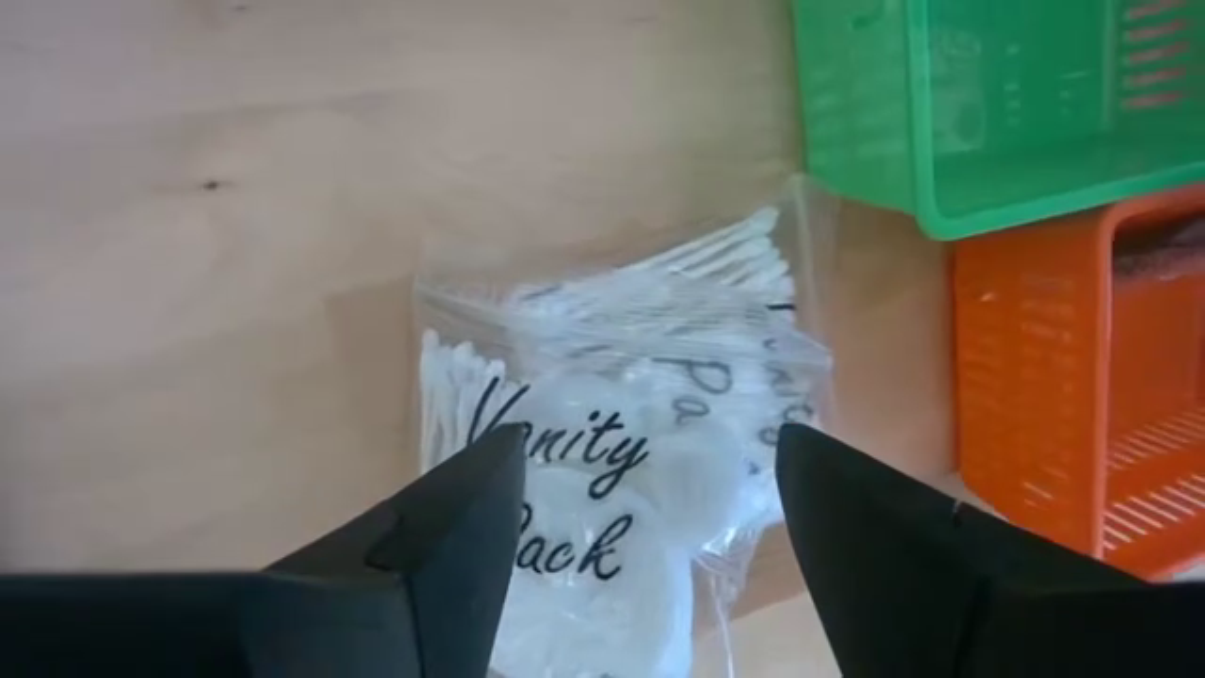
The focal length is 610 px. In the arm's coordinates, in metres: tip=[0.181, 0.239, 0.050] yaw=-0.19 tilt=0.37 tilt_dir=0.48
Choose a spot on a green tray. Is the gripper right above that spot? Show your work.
Green tray: at (1006, 112)
Spot straight below the gripper: (613, 413)
Gap right in the image ~ 0.142 m
Gap up in the image ~ 0.082 m
Image right, in the arm's axes = (cos(yaw), sin(yaw)) = (cos(-0.19), sin(-0.19)) = (0.982, -0.189)
Image up, in the arm's axes = (-sin(yaw), cos(yaw)) = (0.189, 0.982)
Move = gap right * image right + gap up * image up = 0.142 * (0.982, -0.189) + 0.082 * (0.189, 0.982) = (0.155, 0.054) m
New position = tip + move = (0.181, 0.239) + (0.155, 0.054) = (0.336, 0.293) m
Length of the move = sqrt(0.155**2 + 0.054**2) = 0.164 m
Lined up (within 0.02 m)? 0.164 >= 0.02, so no
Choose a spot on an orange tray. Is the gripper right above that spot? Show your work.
Orange tray: at (1077, 341)
Spot straight below the gripper: (613, 413)
Gap right in the image ~ 0.122 m
Gap up in the image ~ 0.013 m
Image right, in the arm's axes = (cos(yaw), sin(yaw)) = (cos(-0.19), sin(-0.19)) = (0.982, -0.189)
Image up, in the arm's axes = (-sin(yaw), cos(yaw)) = (0.189, 0.982)
Move = gap right * image right + gap up * image up = 0.122 * (0.982, -0.189) + 0.013 * (0.189, 0.982) = (0.122, -0.010) m
New position = tip + move = (0.181, 0.239) + (0.122, -0.010) = (0.303, 0.229) m
Length of the move = sqrt(0.122**2 + (-0.010)**2) = 0.122 m
Lined up (within 0.02 m)? 0.122 >= 0.02, so no
